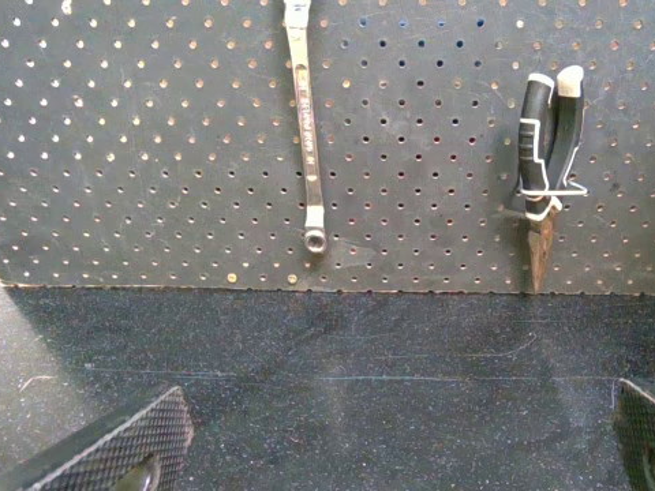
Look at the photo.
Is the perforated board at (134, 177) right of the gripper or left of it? left
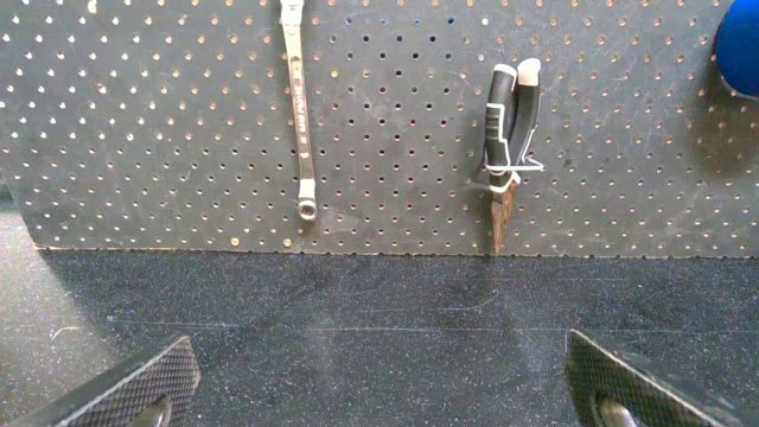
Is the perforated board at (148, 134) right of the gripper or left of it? left
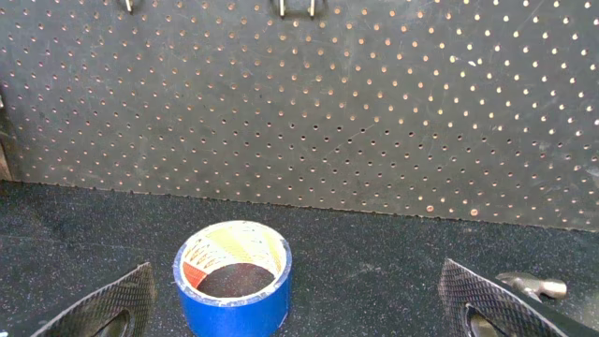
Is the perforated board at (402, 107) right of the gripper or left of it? right
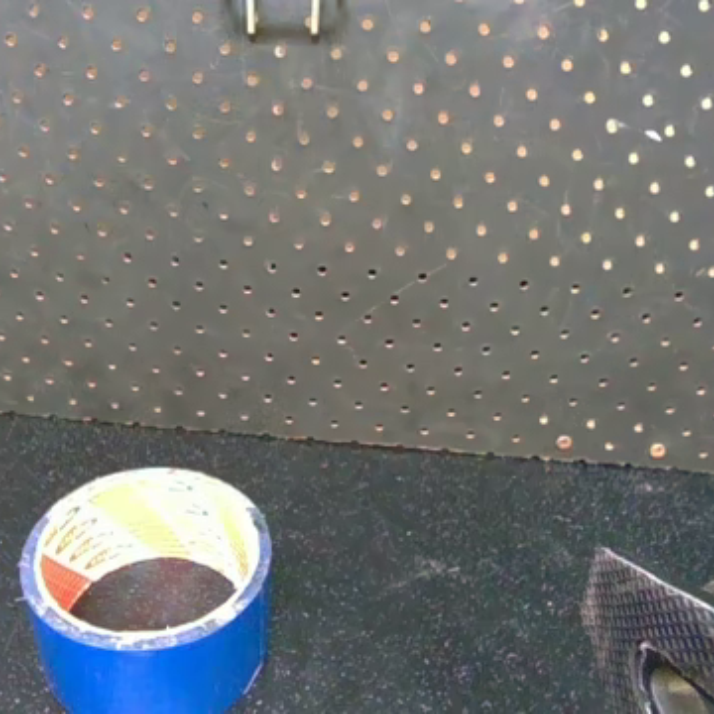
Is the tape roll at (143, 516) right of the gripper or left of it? left
